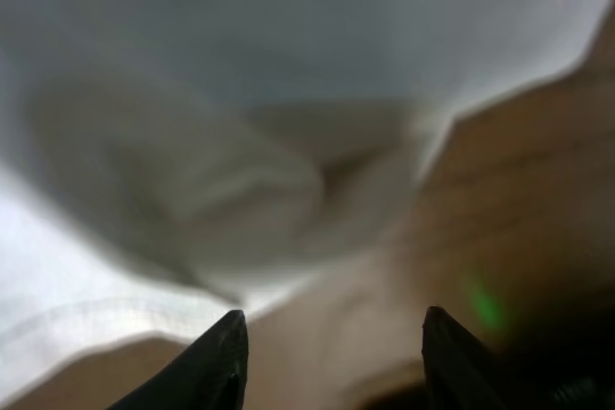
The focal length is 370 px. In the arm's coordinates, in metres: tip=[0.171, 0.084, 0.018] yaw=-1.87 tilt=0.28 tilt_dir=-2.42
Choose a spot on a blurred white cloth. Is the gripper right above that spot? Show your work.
Blurred white cloth: pixel (189, 194)
Spot straight below the gripper: (309, 257)
Offset right in the image ~ -0.031 m
Offset up in the image ~ 0.029 m
Image right, in the arm's axes = (cos(yaw), sin(yaw)) = (cos(-1.87), sin(-1.87)) = (-0.295, -0.956)
Image up, in the arm's axes = (-sin(yaw), cos(yaw)) = (0.956, -0.295)
Move = offset right * image right + offset up * image up = -0.031 * (-0.295, -0.956) + 0.029 * (0.956, -0.295) = (0.037, 0.021) m
Target = tip + move = (0.171, 0.084) + (0.037, 0.021) = (0.208, 0.105) m
Length of the move = sqrt(0.037**2 + 0.021**2) = 0.043 m
Lined up (within 0.02 m)? 0.043 >= 0.02, so no
